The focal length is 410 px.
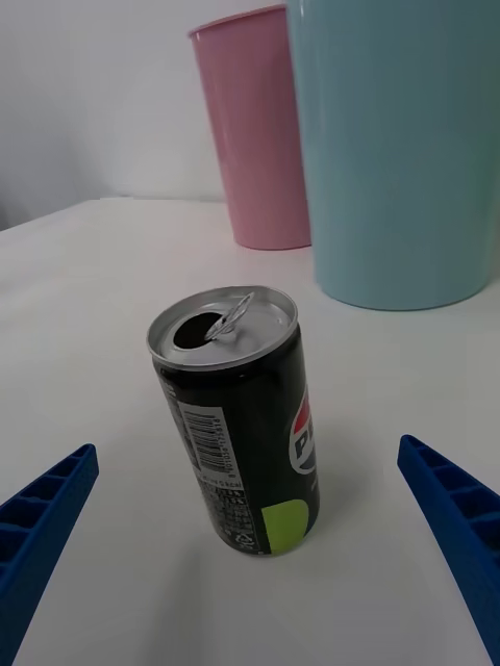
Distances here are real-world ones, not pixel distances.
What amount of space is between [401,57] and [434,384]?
0.624 ft

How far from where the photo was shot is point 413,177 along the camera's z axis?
0.27 metres

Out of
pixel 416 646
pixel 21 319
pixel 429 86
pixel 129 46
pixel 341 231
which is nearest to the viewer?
pixel 416 646

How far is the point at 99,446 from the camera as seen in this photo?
0.25 metres

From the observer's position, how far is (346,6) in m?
0.23

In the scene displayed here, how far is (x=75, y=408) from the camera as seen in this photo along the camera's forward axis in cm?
28.6

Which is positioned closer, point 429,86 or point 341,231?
point 429,86

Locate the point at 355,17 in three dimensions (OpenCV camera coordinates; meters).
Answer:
(0.062, -0.180, 0.228)

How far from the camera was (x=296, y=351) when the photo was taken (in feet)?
0.44

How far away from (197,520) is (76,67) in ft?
2.93

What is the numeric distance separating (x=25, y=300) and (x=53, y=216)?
1.486ft

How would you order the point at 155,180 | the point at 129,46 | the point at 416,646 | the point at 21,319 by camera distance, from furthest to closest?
the point at 155,180
the point at 129,46
the point at 21,319
the point at 416,646

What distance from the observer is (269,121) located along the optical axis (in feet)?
1.30

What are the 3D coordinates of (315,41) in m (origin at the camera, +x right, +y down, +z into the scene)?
(0.043, -0.183, 0.251)

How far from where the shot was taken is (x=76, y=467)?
0.13m

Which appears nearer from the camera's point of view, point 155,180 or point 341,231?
point 341,231

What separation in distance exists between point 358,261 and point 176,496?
214 millimetres

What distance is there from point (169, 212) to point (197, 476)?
632 mm

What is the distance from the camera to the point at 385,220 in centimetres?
28.6

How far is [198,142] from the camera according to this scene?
673 mm

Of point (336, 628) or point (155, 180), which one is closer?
point (336, 628)

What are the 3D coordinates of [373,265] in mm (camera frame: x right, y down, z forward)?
(97, -53, 310)

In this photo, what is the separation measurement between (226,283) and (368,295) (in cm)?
15.4
